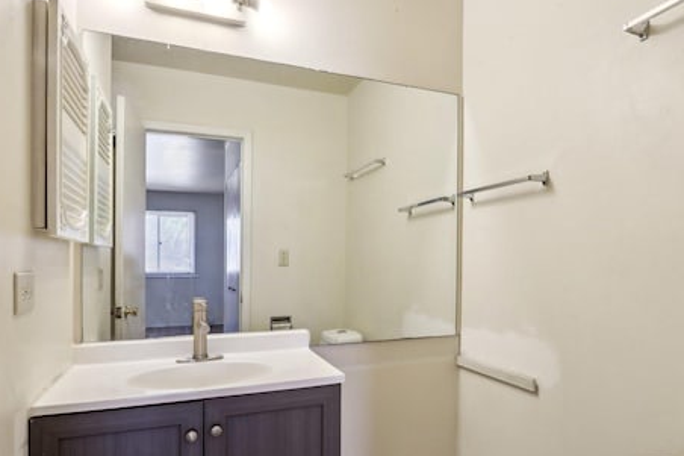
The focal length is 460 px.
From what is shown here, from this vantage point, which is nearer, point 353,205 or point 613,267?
point 613,267

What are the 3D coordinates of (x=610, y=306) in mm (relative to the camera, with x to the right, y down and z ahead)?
(829, 242, 1334)

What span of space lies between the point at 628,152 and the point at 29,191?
1.59 metres

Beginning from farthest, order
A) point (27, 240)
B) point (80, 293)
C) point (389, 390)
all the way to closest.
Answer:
point (389, 390), point (80, 293), point (27, 240)

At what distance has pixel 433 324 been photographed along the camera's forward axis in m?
2.11

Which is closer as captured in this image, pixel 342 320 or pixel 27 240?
pixel 27 240

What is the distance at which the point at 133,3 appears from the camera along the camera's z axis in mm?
1798

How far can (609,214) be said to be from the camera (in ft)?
4.45

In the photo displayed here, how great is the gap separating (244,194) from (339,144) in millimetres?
468

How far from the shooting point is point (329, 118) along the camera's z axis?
6.76 ft

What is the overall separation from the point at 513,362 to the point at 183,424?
46.9 inches

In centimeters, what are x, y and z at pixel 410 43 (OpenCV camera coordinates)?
(32, -83, 212)

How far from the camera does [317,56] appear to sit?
1990 mm

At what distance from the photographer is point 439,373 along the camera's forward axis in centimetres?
209

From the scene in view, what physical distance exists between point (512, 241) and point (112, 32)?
1653mm

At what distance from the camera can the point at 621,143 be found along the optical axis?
1.33 meters

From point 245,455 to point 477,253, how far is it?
1221 mm

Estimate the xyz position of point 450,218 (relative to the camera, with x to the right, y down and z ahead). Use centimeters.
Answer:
(52, -4, 214)

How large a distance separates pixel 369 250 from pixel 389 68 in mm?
818

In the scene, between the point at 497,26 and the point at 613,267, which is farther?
the point at 497,26

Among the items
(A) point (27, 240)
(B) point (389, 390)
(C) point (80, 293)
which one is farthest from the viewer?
(B) point (389, 390)

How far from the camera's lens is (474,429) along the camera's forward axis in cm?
197

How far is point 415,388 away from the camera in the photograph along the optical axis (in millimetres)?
2054
